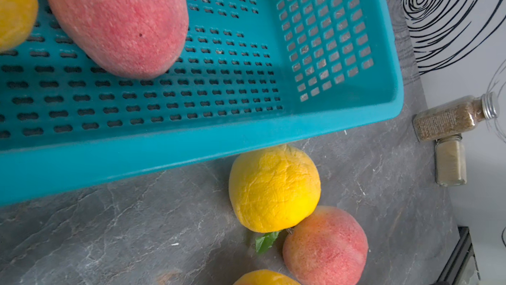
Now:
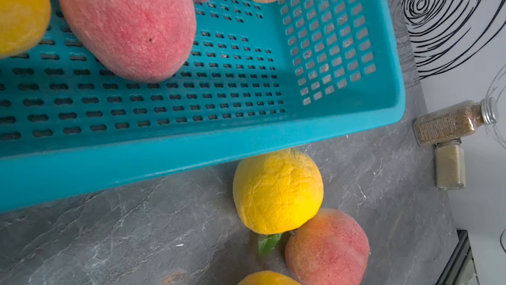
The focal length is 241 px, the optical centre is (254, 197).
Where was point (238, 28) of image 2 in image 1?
[233, 24]
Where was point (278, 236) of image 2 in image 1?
[275, 234]
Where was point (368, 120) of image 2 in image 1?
[365, 115]
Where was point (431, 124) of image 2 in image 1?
[431, 119]
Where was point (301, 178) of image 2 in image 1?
[297, 175]
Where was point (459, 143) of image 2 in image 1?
[459, 139]
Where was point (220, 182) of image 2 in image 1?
[216, 180]
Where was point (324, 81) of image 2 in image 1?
[321, 76]
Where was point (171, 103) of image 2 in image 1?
[165, 100]
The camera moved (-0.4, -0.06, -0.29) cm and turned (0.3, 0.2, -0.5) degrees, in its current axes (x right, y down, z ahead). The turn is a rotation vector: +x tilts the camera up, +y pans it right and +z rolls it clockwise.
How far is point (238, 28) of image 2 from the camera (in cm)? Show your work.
In image 1: (233, 24)
Lens distortion: small, but non-square pixels can throw off triangulation
Depth by eye ≈ 24.8 cm
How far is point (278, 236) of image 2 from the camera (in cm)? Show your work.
In image 1: (275, 234)
Lens distortion: small
With the camera's turn undone = (275, 234) rotated by (-0.3, -0.2, 0.5) degrees = (274, 235)
Parallax in x = 274 - 278 = -4 px, too small to triangulate
Depth by eye ≈ 22.8 cm
